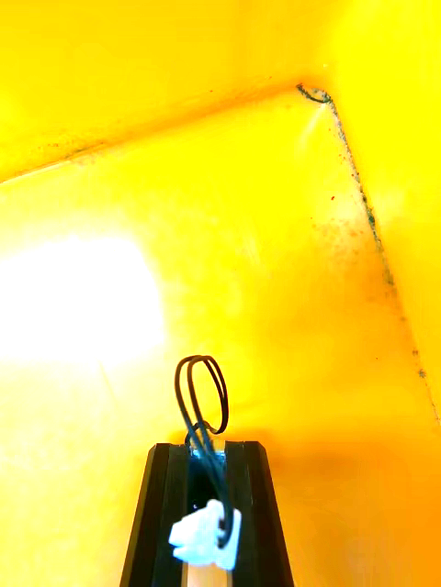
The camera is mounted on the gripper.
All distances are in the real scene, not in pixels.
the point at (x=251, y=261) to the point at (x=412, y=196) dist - 5cm.
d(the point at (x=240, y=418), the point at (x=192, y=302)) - 4cm.
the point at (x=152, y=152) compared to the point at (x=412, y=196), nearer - The point at (x=412, y=196).
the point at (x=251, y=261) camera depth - 11cm.
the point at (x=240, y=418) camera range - 11cm.
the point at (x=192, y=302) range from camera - 11cm.
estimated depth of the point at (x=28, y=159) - 11cm.
